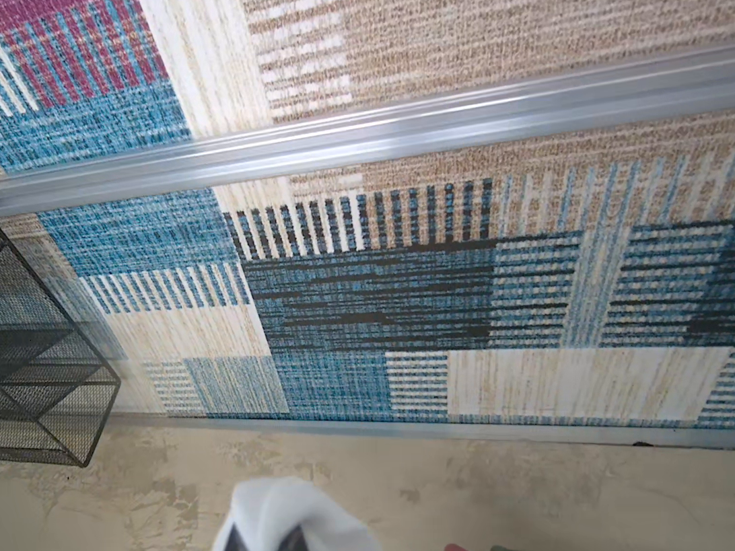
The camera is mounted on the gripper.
Quick one: the surface at (x=124, y=529) or the surface at (x=195, y=387), which is farther out from the camera?
=> My answer is the surface at (x=195, y=387).
Quick one: the surface at (x=707, y=173) or the surface at (x=343, y=42), which is farther out from the camera?
=> My answer is the surface at (x=707, y=173).
Quick one: the surface at (x=297, y=324) or the surface at (x=330, y=12), which is farther out from the camera?
=> My answer is the surface at (x=297, y=324).
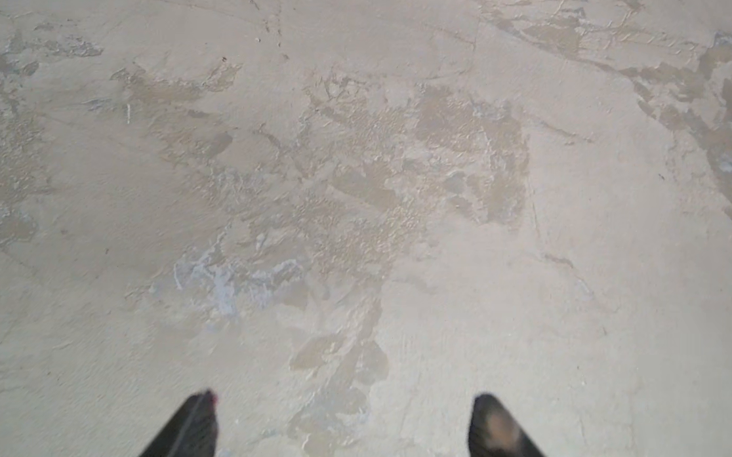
Quick one: the surface at (x=708, y=119) or the surface at (x=23, y=259), which is farther out from the camera?
=> My answer is the surface at (x=708, y=119).
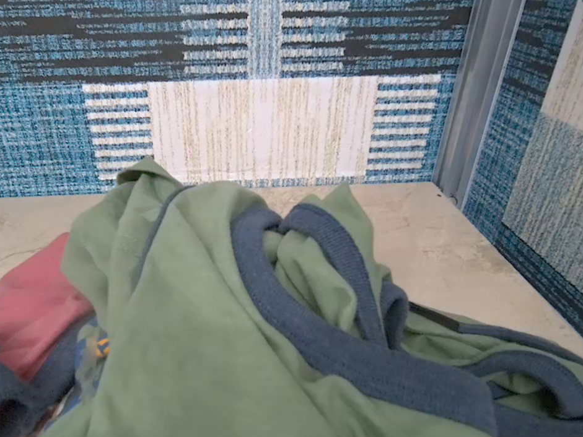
Quick one: the surface at (x=215, y=293) or the surface at (x=463, y=8), which is farther out from the camera?
=> My answer is the surface at (x=463, y=8).
